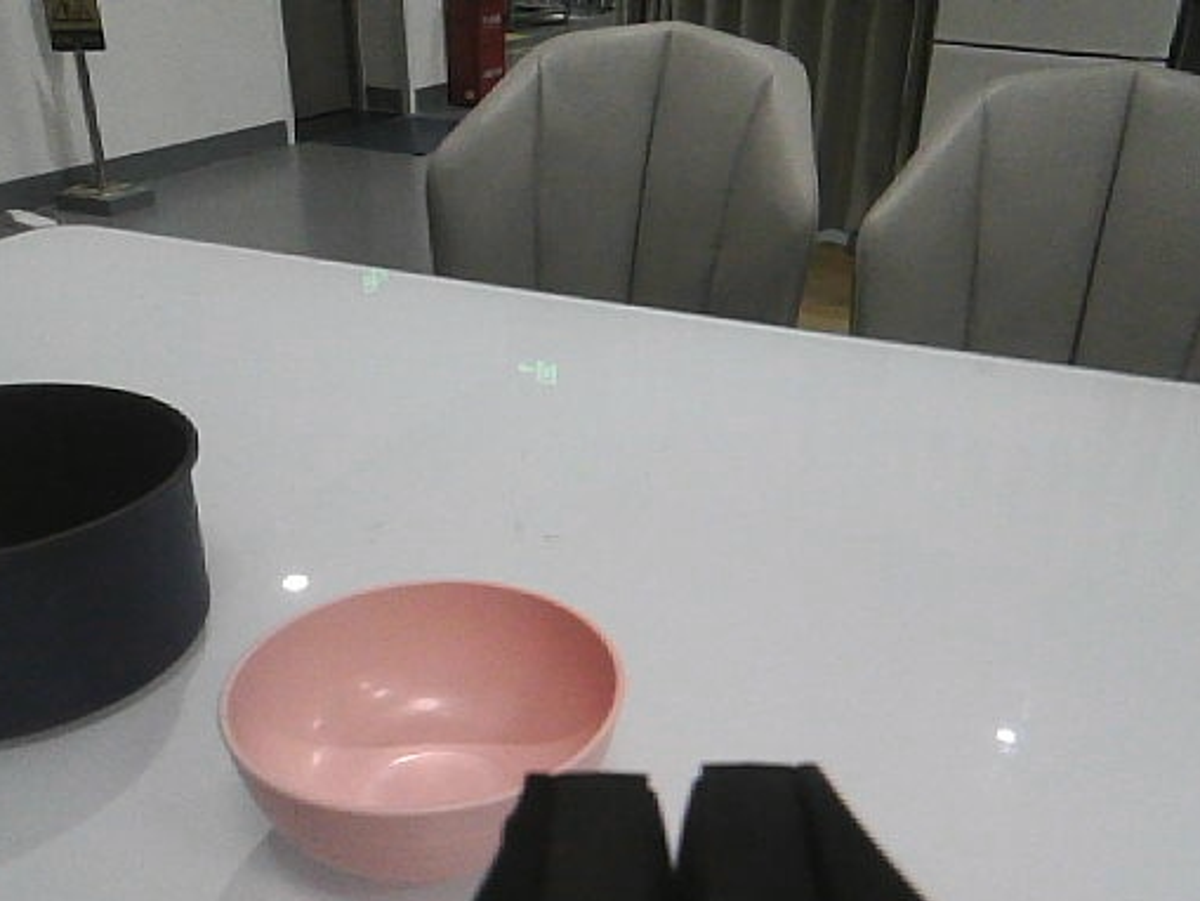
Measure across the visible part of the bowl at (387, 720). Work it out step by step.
Actual size ≈ 13.1 cm
Edges: (283, 834), (546, 598)
Size in pixels = √((546 - 283)² + (834 - 598)²) = 353 px
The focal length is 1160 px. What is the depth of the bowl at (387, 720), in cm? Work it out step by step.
Depth = focal length · actual size / size in pixels = 1160 · 13.1 / 353 = 43.0 cm
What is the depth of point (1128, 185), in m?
1.174
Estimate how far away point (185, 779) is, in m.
0.436
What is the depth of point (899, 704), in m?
0.492
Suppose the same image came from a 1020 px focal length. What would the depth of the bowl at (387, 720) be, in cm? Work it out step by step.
Depth = focal length · actual size / size in pixels = 1020 · 13.1 / 353 = 37.9 cm
